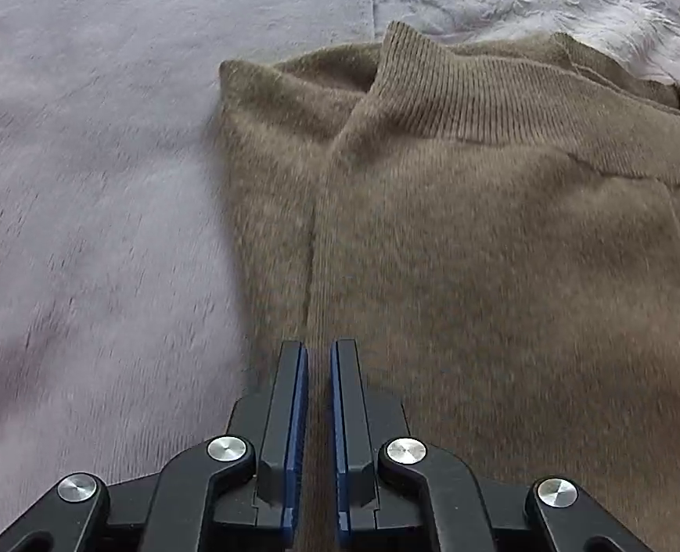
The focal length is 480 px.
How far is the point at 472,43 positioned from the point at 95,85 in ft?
0.654

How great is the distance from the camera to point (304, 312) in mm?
146

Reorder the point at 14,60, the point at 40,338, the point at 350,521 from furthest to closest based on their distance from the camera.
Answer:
the point at 14,60, the point at 40,338, the point at 350,521

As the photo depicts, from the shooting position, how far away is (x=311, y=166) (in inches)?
7.05

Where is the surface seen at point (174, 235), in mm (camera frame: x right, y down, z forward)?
(-60, -14, 169)

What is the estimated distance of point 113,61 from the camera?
0.198 m

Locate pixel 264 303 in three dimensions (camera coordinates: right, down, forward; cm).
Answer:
(-2.3, 0.9, 14.8)

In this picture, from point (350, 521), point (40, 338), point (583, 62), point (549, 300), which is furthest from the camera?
point (583, 62)

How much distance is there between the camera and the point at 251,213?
0.163m

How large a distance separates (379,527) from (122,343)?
0.365 ft

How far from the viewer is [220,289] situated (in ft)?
0.532

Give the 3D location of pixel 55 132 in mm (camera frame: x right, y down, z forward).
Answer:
(-122, -60, 175)

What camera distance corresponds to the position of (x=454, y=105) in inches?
7.95

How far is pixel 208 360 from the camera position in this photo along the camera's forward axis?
0.491ft

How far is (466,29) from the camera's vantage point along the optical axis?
0.262 m

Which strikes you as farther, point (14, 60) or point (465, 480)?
point (14, 60)

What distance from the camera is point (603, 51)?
26.2cm

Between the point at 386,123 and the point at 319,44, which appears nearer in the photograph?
the point at 386,123

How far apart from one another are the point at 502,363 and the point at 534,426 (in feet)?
0.077

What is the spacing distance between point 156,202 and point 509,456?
6.02 inches

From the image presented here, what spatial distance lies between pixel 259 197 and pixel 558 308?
11.3 cm

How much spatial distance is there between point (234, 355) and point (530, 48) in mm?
228

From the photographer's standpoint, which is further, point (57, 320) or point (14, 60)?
point (14, 60)
